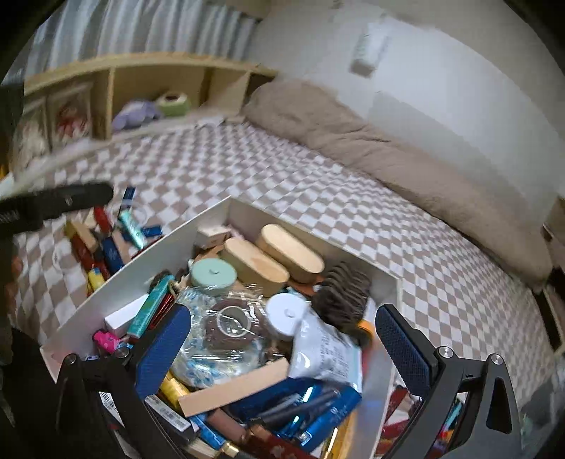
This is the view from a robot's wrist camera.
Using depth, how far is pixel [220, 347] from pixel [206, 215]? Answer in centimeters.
16.4 centimetres
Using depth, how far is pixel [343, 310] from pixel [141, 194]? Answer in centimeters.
45.2 centimetres
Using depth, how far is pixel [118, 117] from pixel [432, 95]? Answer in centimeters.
141.7 centimetres
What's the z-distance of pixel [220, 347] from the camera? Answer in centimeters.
16.5 centimetres
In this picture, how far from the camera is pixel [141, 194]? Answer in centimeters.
39.5 centimetres
